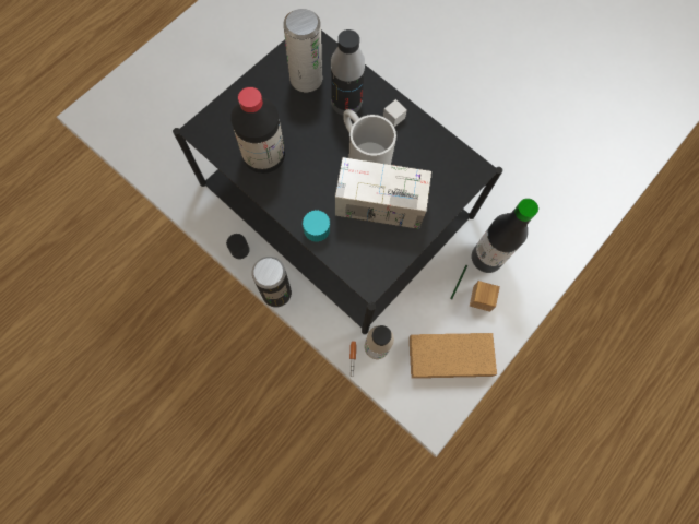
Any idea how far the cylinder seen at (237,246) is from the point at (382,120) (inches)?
13.7

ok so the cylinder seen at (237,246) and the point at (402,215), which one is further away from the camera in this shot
cylinder seen at (237,246)

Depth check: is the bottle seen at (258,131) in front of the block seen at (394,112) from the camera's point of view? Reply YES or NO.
YES

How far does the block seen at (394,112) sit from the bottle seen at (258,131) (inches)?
9.2

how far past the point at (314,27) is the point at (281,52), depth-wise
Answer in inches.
5.7

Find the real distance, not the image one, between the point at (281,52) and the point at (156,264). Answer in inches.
40.5

